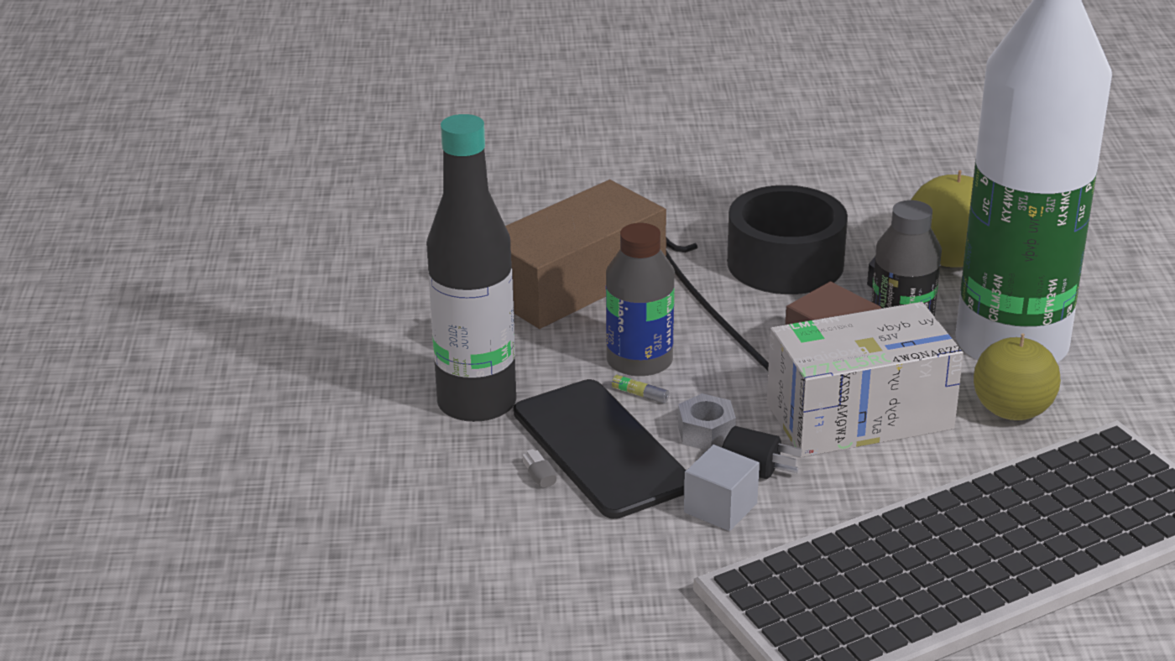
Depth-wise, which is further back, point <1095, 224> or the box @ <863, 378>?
Point <1095, 224> is the farther one.

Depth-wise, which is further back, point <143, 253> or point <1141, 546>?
Point <143, 253> is the farther one.

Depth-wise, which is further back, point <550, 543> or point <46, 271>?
Point <46, 271> is the farther one.

